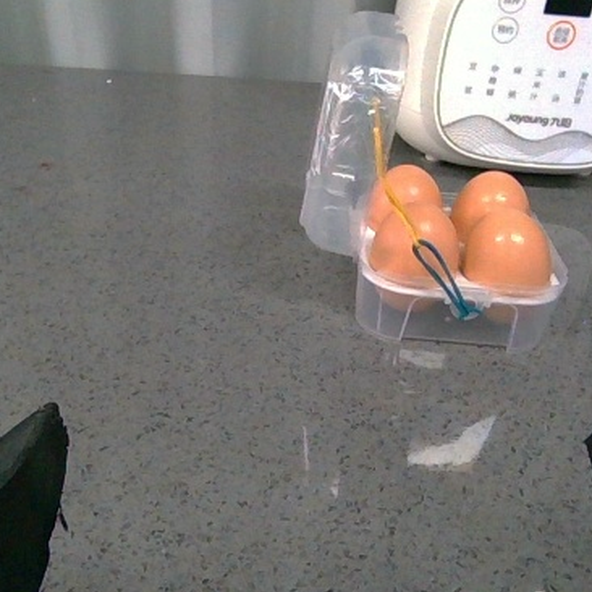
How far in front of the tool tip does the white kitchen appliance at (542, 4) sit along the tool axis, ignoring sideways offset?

Close to 38.4 cm.

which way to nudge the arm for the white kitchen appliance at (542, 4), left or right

My answer: right.

